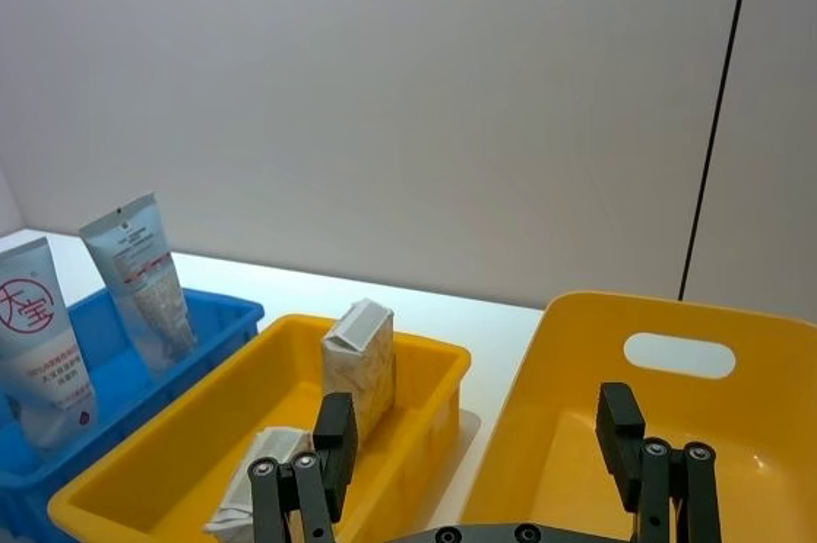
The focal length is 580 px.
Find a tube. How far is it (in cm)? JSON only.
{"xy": [124, 241], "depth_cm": 42.4}
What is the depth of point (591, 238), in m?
0.612
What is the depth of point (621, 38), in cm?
50.2
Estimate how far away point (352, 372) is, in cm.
40.9
